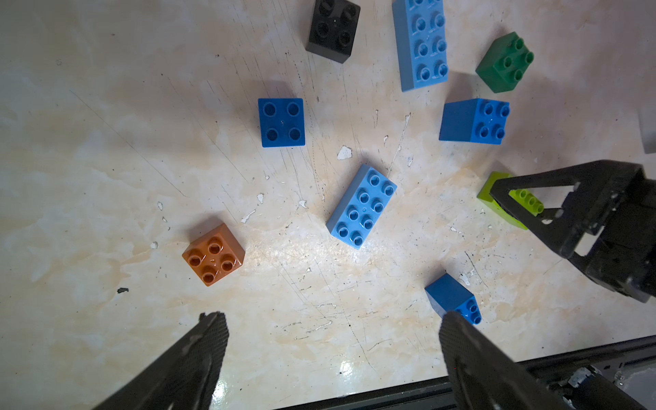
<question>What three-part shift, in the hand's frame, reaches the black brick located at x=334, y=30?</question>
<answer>0.1 inches to the right, 4.4 inches up, 5.0 inches forward</answer>
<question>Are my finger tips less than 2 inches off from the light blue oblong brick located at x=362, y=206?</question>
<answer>no</answer>
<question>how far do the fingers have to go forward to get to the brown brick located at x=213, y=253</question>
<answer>2.8 inches</answer>
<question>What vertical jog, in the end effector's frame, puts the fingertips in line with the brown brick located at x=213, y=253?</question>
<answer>0.9 inches down</answer>
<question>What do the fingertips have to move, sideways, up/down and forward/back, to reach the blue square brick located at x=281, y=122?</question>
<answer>1.4 inches to the left, 2.3 inches up, 4.1 inches forward</answer>
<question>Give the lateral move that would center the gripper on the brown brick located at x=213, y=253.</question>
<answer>3.4 inches to the left</answer>
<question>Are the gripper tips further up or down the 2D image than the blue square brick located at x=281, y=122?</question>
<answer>down</answer>
